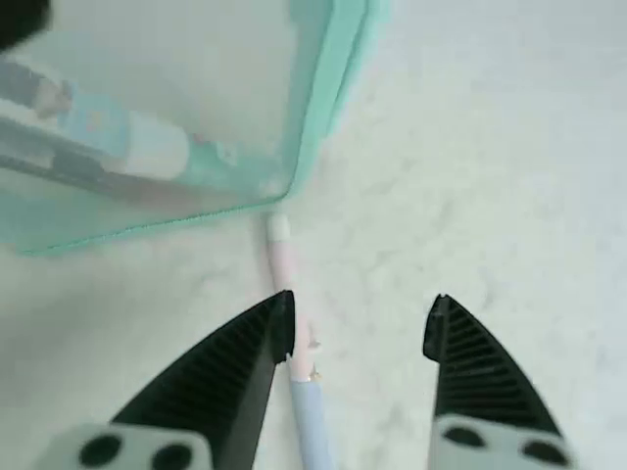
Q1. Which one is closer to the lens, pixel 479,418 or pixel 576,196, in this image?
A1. pixel 479,418

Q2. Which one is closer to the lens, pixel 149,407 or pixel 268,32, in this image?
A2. pixel 149,407

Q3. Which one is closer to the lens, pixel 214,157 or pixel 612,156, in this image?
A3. pixel 214,157

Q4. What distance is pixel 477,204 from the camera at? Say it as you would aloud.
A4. two hundred fifty-five millimetres

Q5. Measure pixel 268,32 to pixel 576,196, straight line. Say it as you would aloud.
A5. two hundred six millimetres

